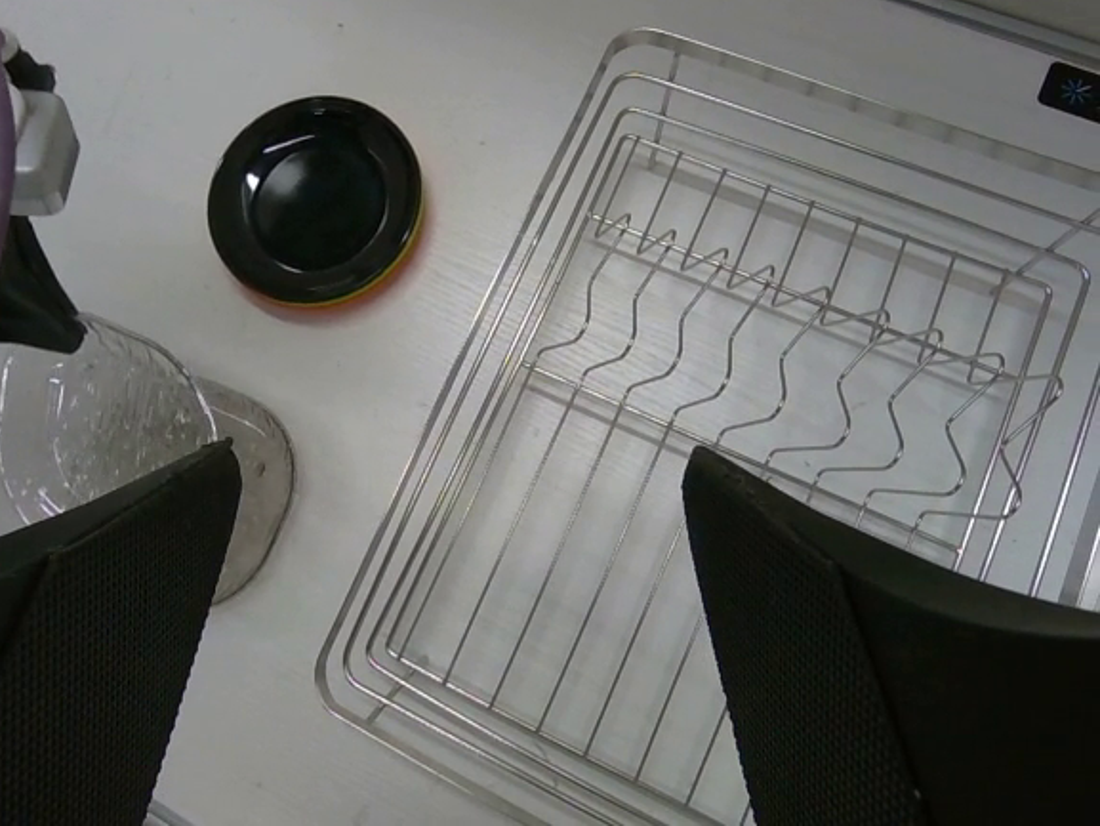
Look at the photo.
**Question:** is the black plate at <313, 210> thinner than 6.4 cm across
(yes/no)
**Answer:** no

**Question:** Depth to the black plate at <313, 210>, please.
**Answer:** The estimated depth of the black plate at <313, 210> from the camera is 52.0 cm.

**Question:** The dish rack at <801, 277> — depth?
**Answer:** Seen from the camera, the dish rack at <801, 277> lies at a depth of 48.6 cm.

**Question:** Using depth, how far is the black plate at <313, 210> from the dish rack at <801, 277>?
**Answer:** The 3D distance between the black plate at <313, 210> and the dish rack at <801, 277> comes to 33.2 cm.

